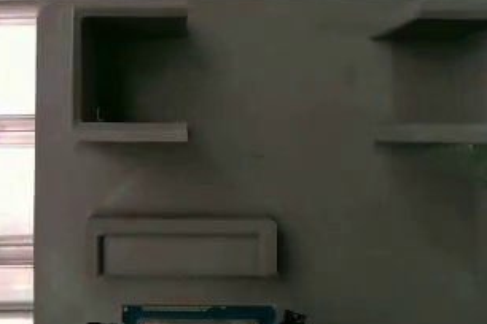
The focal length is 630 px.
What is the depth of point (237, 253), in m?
0.191
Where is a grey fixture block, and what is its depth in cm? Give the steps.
Location: (182, 248)
Endpoints: (89, 247), (276, 247)
Size in pixels = 276 − 89 = 187 px
Actual size ≈ 5.6 cm
Distance = focal length × actual size ÷ size in pixels = 630 × 5.6 ÷ 187 = 18.9 cm
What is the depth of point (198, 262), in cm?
19.2
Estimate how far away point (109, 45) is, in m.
0.201
